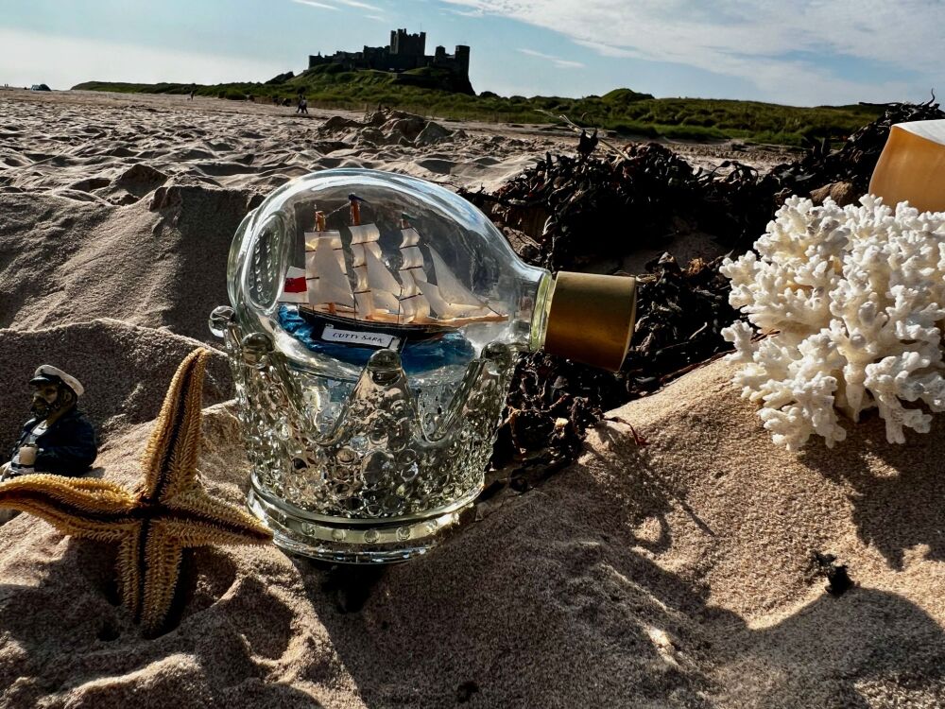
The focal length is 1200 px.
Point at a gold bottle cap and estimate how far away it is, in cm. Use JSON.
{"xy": [592, 318], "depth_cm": 35.0}
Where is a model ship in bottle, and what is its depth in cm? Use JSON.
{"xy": [377, 287], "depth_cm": 37.4}
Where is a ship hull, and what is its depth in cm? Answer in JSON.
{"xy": [374, 325], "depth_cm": 36.2}
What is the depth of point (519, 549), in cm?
34.8
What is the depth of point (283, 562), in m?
0.350
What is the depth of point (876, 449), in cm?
36.2
